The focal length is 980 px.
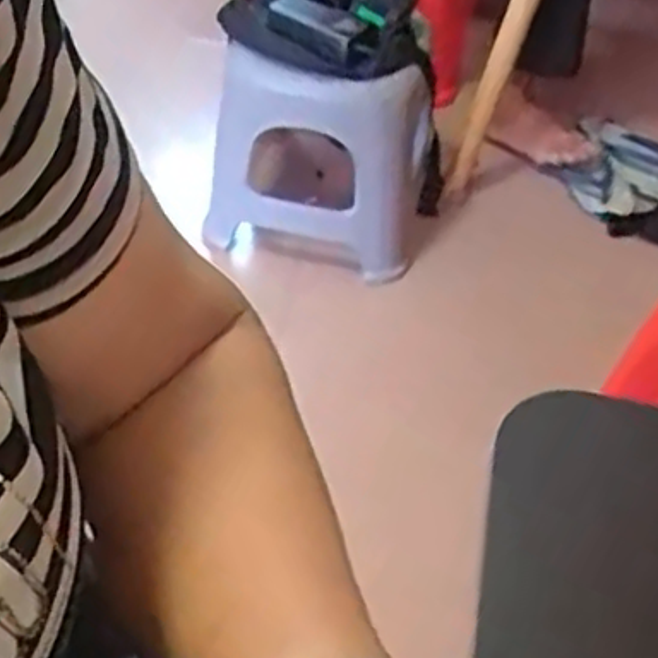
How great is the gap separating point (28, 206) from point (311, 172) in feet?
4.32

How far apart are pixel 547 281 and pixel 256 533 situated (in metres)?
1.16

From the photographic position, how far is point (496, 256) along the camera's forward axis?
143.1cm

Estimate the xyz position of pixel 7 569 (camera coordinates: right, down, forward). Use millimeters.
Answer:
(-72, 54, 218)

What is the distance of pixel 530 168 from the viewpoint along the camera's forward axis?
1.61 metres

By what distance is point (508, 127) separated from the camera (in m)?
1.65

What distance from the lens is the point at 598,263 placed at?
4.494 feet

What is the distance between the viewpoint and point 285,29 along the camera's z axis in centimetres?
126.8

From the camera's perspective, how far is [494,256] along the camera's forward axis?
143.2cm

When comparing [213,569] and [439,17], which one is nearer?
[213,569]

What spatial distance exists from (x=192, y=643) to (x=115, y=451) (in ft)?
0.21

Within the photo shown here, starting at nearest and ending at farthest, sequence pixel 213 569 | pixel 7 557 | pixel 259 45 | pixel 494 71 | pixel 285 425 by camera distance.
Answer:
pixel 7 557, pixel 213 569, pixel 285 425, pixel 259 45, pixel 494 71

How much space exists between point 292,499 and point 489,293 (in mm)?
1176

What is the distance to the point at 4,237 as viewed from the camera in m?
0.24

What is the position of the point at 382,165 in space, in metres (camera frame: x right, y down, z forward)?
(0.072, -0.219, 1.311)

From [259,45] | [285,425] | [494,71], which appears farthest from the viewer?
[494,71]

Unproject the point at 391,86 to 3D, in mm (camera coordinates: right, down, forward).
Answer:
(79, -309, 1245)

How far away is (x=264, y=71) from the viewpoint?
50.57 inches

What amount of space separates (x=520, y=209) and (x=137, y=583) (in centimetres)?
119.6

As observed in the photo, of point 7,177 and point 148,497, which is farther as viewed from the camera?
point 148,497

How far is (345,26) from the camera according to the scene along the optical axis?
1.25 meters

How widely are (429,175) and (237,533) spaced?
125.7 cm

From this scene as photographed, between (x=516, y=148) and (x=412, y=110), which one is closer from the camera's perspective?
(x=412, y=110)
